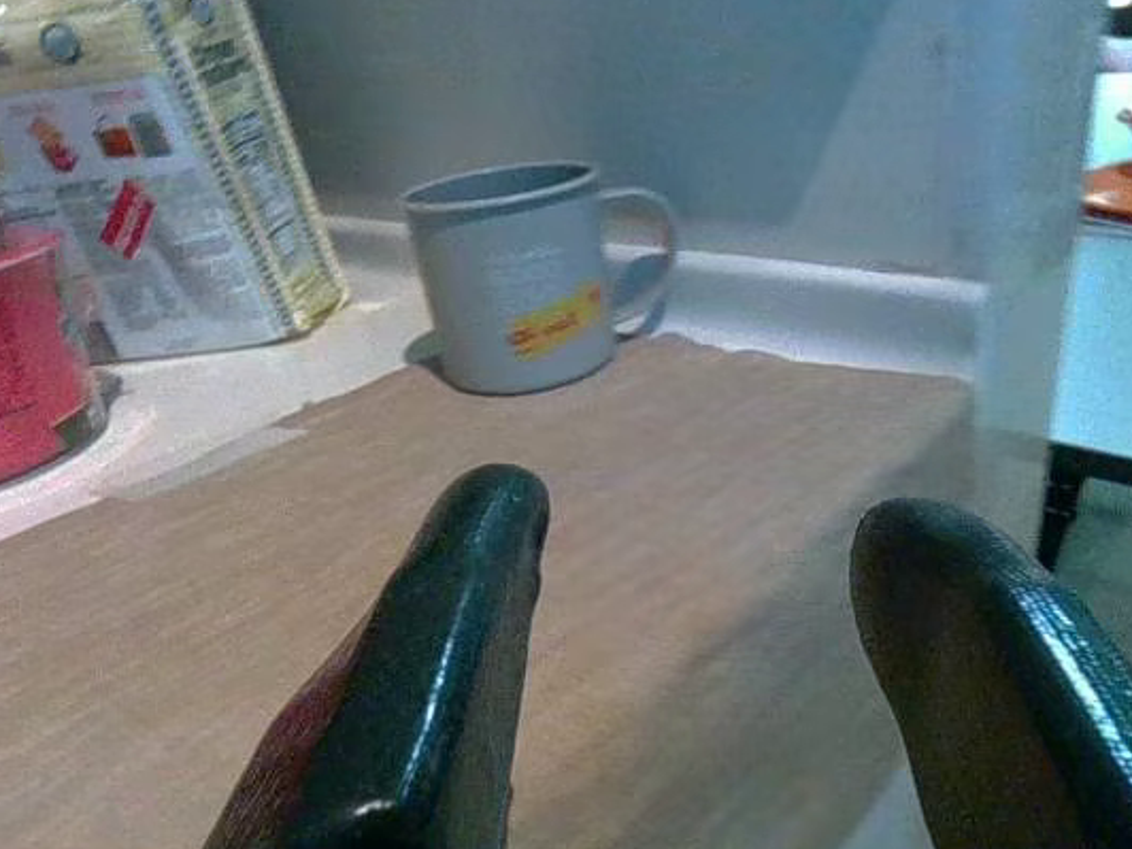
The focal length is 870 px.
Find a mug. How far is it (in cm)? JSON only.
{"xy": [528, 298], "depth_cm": 34.5}
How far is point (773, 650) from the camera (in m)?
0.248
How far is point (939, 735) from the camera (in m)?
0.084
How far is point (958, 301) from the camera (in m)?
0.324
